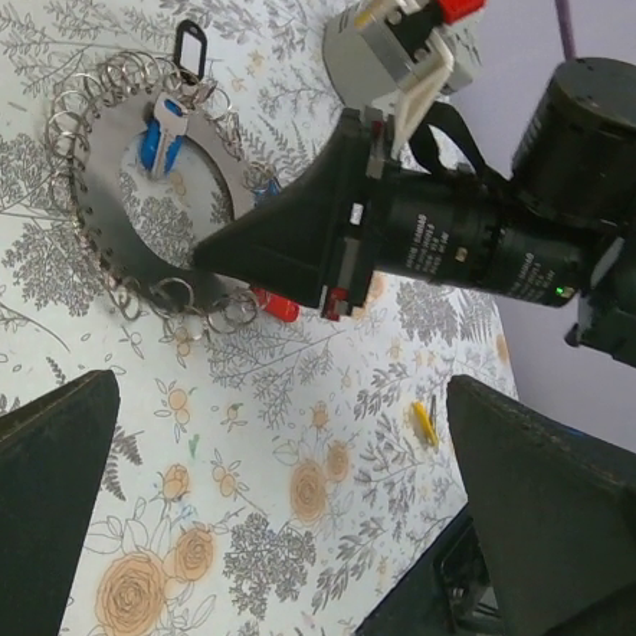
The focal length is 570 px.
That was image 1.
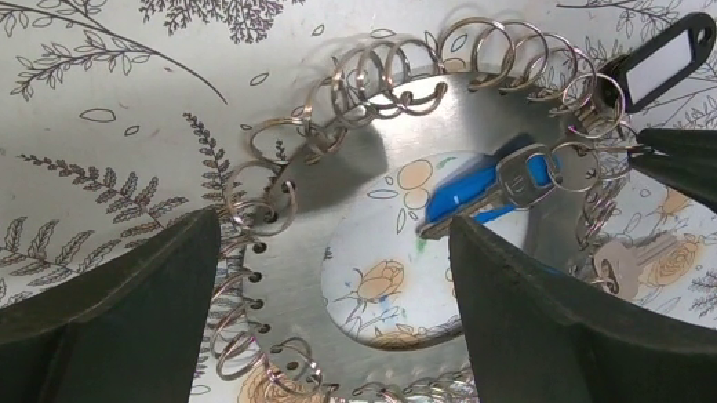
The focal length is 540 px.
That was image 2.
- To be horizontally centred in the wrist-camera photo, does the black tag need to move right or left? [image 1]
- right
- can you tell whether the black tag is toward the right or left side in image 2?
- right
